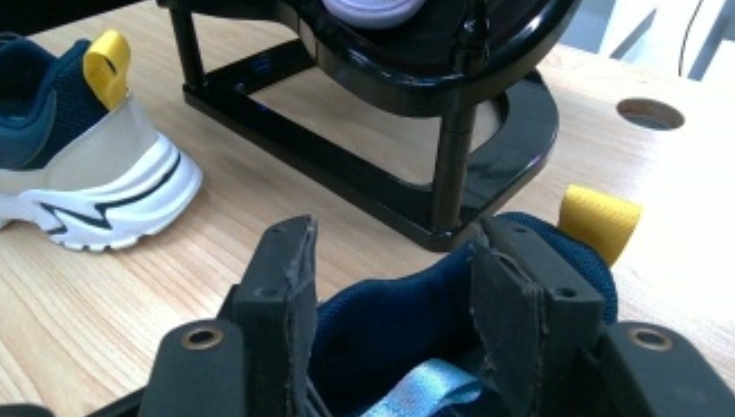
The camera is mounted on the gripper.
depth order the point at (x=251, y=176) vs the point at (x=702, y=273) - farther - the point at (x=251, y=176)
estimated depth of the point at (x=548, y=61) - 46.5 cm
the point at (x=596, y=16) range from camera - 157.4 cm
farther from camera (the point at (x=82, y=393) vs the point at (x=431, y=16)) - the point at (x=431, y=16)
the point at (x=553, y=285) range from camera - 7.6 cm
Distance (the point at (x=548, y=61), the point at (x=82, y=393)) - 44.8 cm
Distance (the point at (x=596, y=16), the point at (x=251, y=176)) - 158.4 cm
